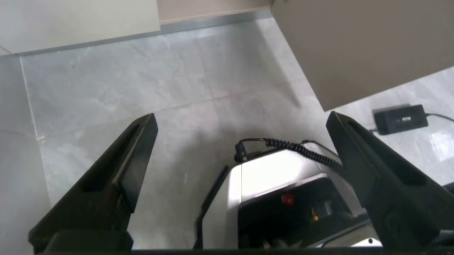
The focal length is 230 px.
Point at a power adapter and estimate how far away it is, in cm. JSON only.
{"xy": [399, 117], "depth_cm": 87.2}
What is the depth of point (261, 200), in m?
0.53
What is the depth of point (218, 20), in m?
0.73
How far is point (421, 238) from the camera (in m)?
0.08
